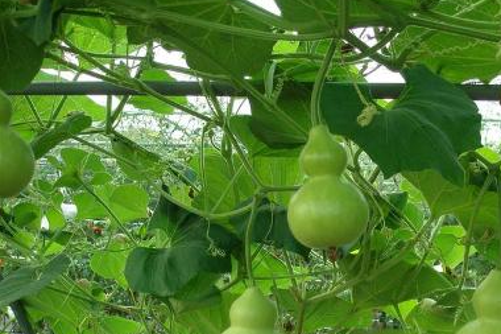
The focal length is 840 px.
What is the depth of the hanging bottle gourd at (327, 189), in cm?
63.8
